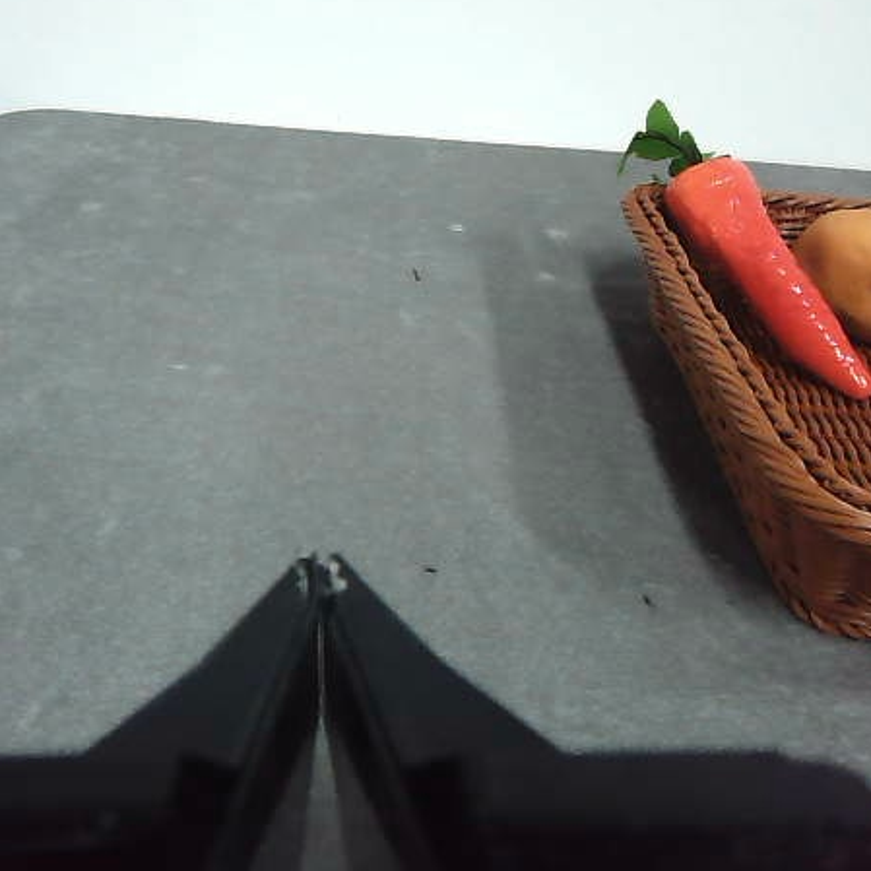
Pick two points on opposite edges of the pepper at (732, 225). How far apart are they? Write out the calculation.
Actual size ≈ 17.5 cm
Opposite edges: (652, 111), (853, 396)
Size in pixels = √((853 − 652)² + (396 − 111)²) = 349 px
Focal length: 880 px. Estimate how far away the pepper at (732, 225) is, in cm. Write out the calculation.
Distance from the camera = focal length × actual size / size in pixels = 880 × 17.5 / 349 = 44.1 cm
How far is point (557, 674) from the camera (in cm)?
27.3
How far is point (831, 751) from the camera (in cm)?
25.4
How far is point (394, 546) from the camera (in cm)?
31.7
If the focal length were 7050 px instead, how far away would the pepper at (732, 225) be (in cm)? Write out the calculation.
Distance from the camera = focal length × actual size / size in pixels = 7050 × 17.5 / 349 = 353.5 cm
